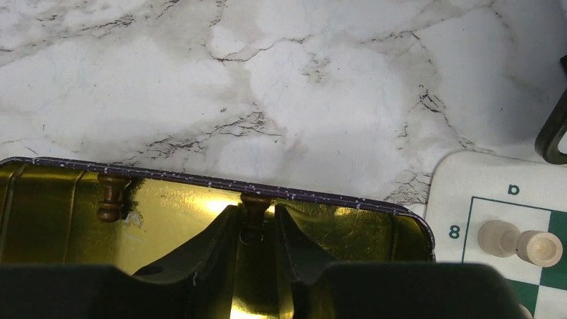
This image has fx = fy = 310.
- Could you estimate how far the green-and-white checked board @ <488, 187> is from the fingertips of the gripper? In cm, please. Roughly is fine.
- 12 cm
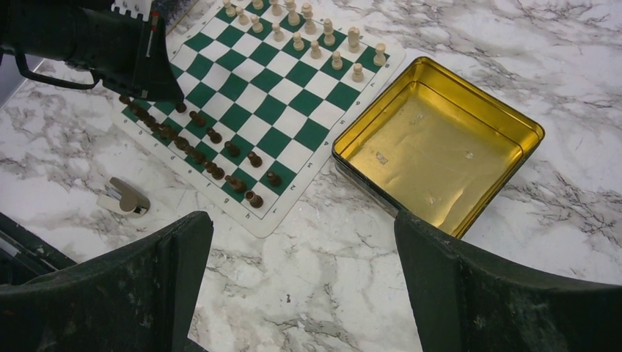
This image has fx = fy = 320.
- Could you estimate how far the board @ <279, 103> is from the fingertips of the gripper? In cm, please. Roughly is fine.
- 34 cm
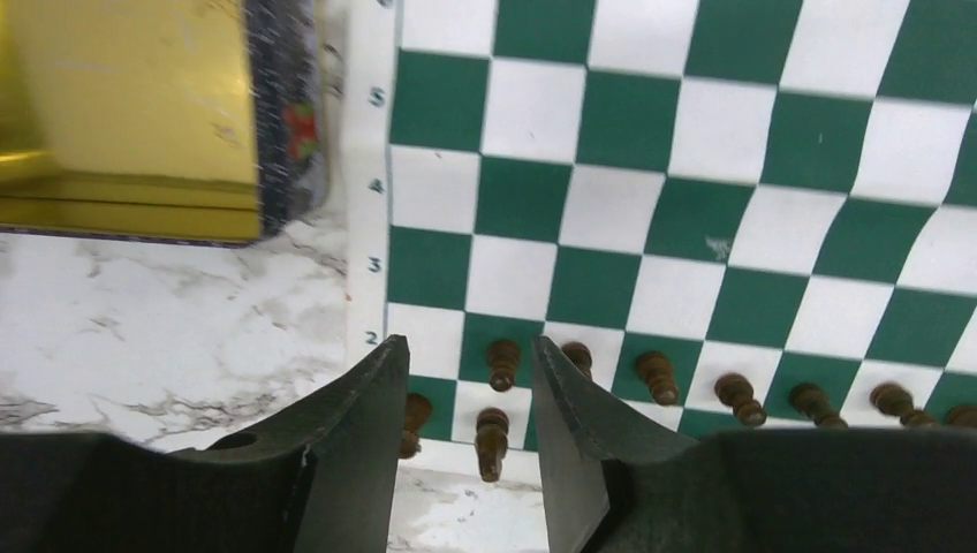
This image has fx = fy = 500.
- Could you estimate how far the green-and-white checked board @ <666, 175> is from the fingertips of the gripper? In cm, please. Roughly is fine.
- 11 cm
